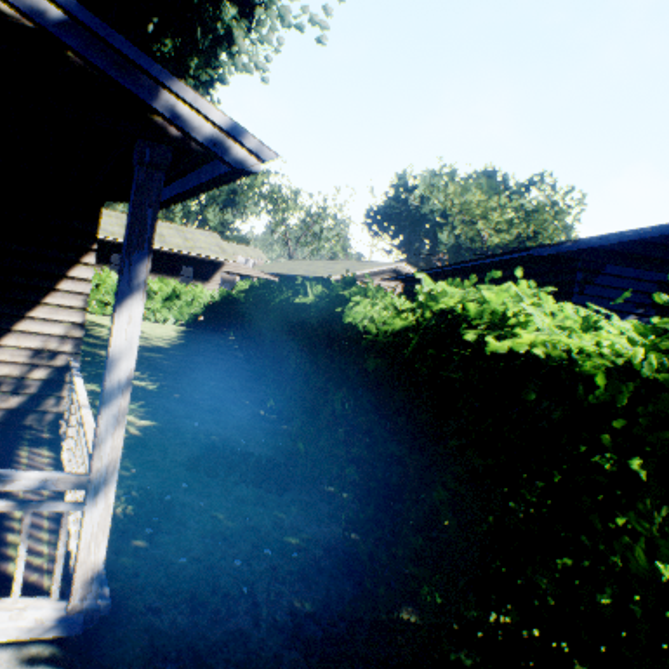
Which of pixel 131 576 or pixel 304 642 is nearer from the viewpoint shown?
pixel 304 642

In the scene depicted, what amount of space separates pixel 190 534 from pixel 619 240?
33.5ft

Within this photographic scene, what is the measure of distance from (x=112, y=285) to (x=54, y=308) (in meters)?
21.1

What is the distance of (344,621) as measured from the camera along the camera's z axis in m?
4.95

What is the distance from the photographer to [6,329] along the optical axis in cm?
767

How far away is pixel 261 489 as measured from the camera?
771 centimetres

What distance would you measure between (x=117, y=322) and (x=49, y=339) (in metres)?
5.08

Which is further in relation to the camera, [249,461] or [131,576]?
[249,461]

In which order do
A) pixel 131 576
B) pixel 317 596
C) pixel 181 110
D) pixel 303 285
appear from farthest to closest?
1. pixel 303 285
2. pixel 317 596
3. pixel 131 576
4. pixel 181 110

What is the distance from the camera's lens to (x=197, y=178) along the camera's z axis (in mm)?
4368

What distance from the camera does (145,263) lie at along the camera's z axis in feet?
12.4

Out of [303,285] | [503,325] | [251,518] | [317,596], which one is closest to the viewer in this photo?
[503,325]

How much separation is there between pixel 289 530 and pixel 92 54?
5.34 metres

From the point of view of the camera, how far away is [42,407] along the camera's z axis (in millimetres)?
8059

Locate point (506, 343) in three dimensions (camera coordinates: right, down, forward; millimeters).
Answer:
(929, 43, 3229)

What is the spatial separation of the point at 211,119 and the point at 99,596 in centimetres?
360

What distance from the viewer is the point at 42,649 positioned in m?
3.70

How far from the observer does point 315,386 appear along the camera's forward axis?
27.9ft

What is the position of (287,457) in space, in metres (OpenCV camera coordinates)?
(-0.80, 1.95, 8.86)

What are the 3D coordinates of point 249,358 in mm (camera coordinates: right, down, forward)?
(-3009, 805, 18803)

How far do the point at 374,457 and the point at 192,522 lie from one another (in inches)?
87.0

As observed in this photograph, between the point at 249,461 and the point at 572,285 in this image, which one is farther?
the point at 572,285

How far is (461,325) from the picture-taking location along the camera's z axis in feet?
14.9
